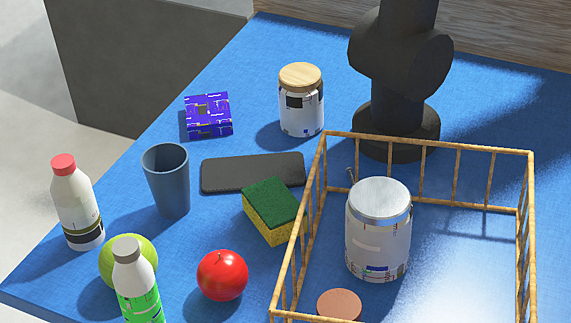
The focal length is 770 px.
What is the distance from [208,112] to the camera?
1.24 metres

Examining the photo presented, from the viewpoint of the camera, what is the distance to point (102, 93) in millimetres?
2314

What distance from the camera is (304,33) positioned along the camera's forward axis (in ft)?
4.77

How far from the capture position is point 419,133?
1160 millimetres

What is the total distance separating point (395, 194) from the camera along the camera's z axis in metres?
0.94

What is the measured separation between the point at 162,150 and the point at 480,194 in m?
0.46

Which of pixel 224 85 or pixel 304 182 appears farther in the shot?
pixel 224 85

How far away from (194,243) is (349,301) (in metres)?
0.28

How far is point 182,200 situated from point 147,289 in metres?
0.22

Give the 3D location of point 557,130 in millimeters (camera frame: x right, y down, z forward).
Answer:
(422, -48, 1203)

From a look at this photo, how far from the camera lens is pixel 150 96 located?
2.23m

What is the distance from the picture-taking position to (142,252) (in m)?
0.97

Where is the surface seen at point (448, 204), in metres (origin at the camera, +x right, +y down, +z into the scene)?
(0.229, 0.060, 1.085)

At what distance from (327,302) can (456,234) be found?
26.9 cm

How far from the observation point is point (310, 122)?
1197 millimetres

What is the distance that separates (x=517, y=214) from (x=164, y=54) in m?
1.27

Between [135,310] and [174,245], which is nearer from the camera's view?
[135,310]

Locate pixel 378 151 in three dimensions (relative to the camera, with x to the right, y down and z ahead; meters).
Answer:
(0.138, -0.015, 1.152)

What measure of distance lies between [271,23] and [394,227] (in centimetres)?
67.9

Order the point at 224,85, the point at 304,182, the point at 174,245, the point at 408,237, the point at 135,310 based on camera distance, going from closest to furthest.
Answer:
the point at 135,310, the point at 408,237, the point at 174,245, the point at 304,182, the point at 224,85

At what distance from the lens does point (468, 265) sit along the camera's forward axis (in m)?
1.01

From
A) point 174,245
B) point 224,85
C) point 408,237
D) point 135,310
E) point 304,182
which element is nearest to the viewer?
point 135,310

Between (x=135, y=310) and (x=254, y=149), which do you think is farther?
(x=254, y=149)
